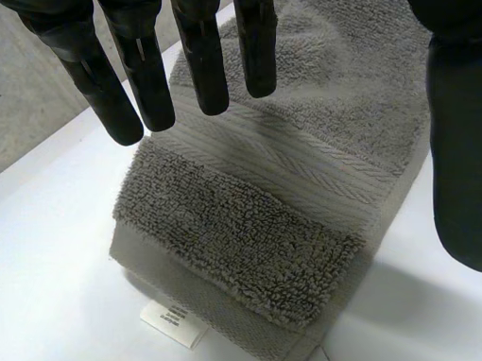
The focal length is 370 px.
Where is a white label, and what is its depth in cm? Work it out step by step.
Location: (175, 322)
Edge pixels: (165, 335), (181, 309)
Size in pixels = sqrt((181 - 165)^2 + (335 - 309)^2) = 31 px
True size: about 1.4 cm
Distance from the camera = focal length * true size / size in pixels = 370 * 1.4 / 31 = 16.7 cm
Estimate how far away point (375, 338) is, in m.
0.153
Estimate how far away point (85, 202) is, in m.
0.330
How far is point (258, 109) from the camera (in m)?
0.207
